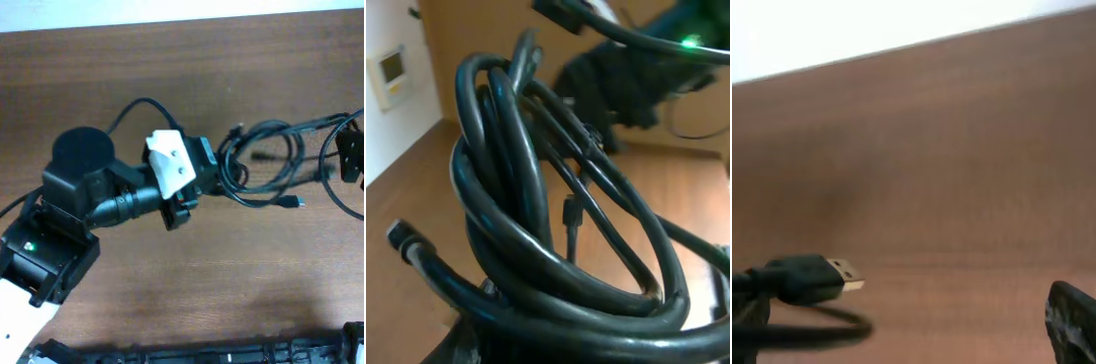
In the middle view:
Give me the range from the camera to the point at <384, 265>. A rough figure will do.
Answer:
57 cm
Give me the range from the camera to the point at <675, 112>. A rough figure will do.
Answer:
84 cm
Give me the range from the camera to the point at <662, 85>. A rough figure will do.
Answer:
22 cm
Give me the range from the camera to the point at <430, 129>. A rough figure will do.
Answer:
97 cm
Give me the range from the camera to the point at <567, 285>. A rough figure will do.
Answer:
7 cm
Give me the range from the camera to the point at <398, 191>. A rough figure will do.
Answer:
74 cm
